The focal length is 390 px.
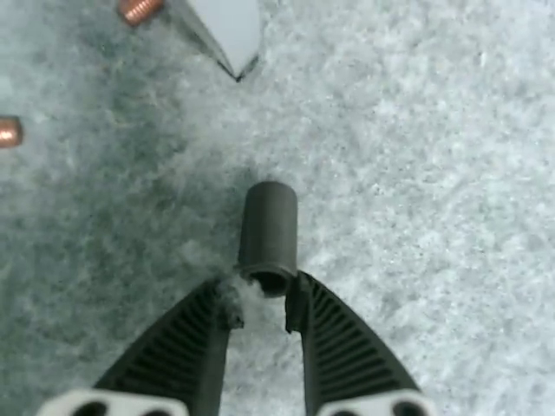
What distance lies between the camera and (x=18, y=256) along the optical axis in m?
0.121

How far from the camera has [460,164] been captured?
6.41 inches

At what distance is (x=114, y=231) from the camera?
12.8 centimetres

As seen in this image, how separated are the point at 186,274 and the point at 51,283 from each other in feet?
0.132

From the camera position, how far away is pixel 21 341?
116 mm

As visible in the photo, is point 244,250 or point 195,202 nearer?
point 244,250

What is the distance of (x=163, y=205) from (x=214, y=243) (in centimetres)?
2.2

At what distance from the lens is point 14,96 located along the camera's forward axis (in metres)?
0.129

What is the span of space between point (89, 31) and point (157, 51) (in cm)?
2.4

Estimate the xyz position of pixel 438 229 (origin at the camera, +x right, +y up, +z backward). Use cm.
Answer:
(6.0, -0.8, -15.5)

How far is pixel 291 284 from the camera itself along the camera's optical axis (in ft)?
0.379

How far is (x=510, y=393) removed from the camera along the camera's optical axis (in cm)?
14.8

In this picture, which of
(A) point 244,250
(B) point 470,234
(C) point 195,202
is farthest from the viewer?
(B) point 470,234

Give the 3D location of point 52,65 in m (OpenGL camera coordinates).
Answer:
(-0.080, 0.049, -0.134)

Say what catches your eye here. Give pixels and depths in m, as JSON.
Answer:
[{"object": "dark sleeve", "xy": [269, 230], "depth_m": 0.112}]

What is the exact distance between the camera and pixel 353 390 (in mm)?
82

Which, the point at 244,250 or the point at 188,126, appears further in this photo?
the point at 188,126

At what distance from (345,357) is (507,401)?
98 millimetres
